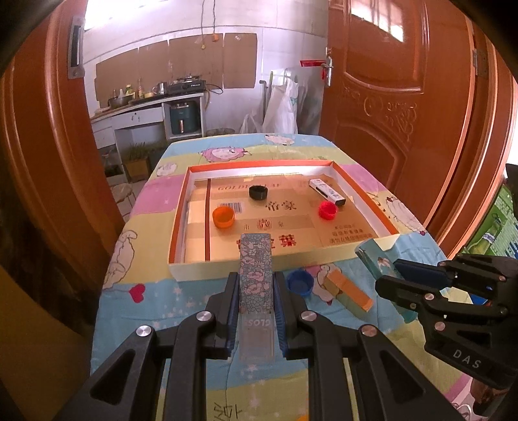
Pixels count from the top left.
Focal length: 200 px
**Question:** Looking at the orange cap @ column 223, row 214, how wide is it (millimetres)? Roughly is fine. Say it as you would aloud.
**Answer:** Thirty millimetres

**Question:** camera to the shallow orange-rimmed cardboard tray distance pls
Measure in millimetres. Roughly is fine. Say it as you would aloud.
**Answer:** Two hundred forty-one millimetres

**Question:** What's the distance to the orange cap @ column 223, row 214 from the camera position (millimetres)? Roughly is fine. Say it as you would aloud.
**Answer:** Two hundred seventy millimetres

